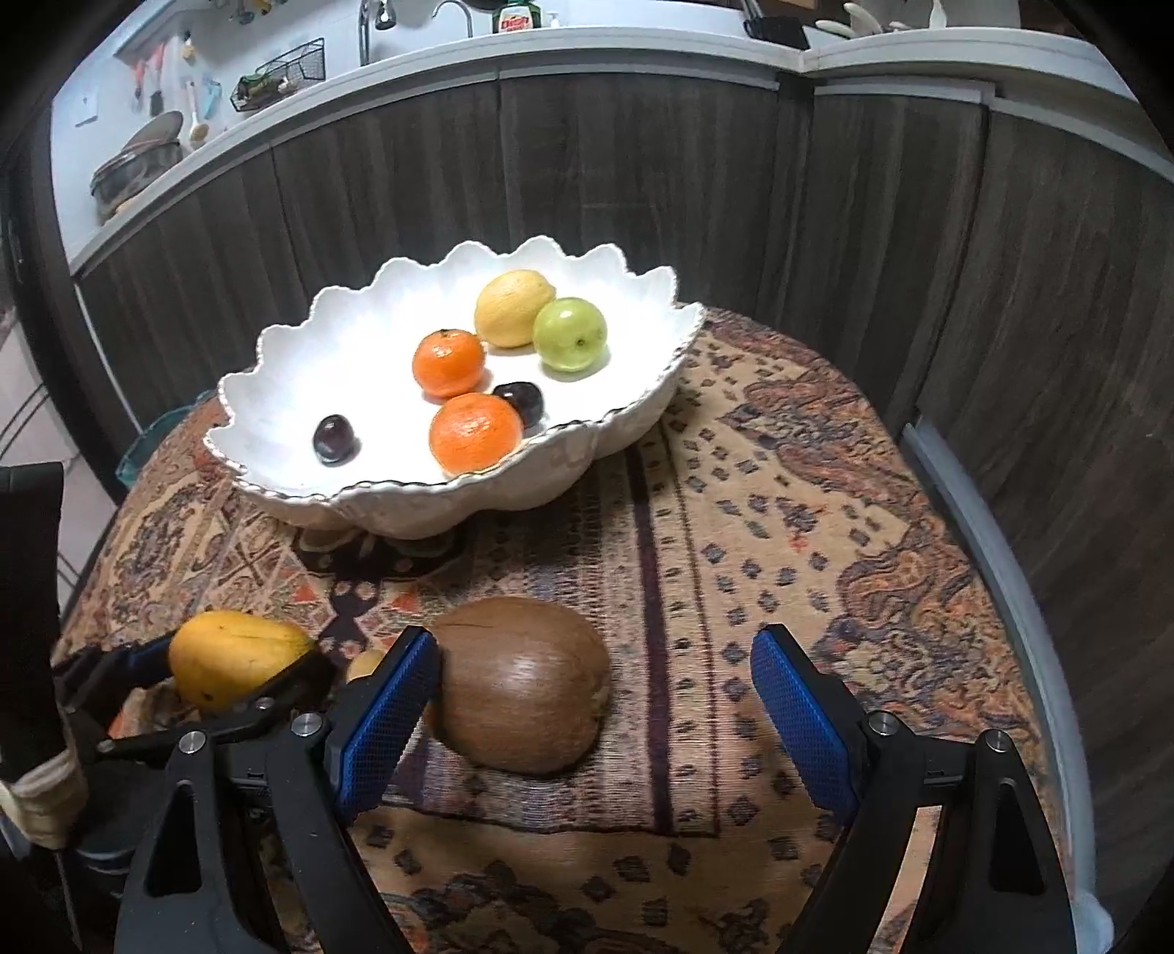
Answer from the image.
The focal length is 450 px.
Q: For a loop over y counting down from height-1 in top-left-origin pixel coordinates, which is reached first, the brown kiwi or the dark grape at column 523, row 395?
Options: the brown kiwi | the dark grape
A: the brown kiwi
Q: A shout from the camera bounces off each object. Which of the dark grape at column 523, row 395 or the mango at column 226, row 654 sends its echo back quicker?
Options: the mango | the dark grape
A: the mango
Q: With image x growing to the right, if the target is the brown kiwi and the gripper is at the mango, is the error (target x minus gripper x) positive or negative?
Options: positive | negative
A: positive
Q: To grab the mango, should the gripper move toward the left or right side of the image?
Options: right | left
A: left
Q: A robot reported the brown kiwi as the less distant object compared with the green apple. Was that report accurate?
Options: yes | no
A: yes
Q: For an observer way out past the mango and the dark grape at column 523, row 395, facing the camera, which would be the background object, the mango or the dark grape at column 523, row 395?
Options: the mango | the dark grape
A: the mango
